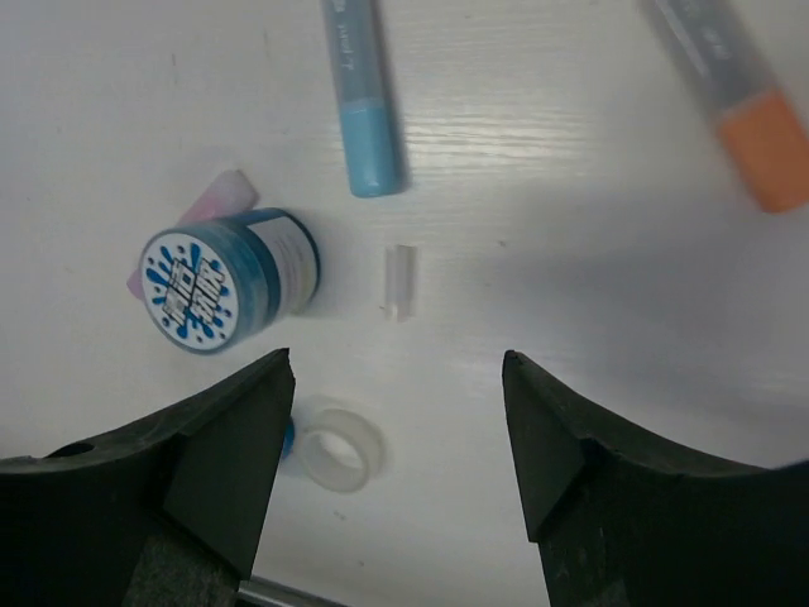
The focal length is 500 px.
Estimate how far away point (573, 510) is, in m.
0.083
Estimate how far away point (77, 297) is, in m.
0.369
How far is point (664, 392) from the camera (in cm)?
24.1
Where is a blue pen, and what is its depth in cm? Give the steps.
Position in the image: (367, 116)
Endpoints: (338, 100), (385, 93)
Apparent size = sqrt((385 - 338)^2 + (100 - 93)^2) = 48 px
Real size ≈ 2.3 cm
Distance = focal length * real size / apparent size = 500 * 2.3 / 48 = 24.0 cm
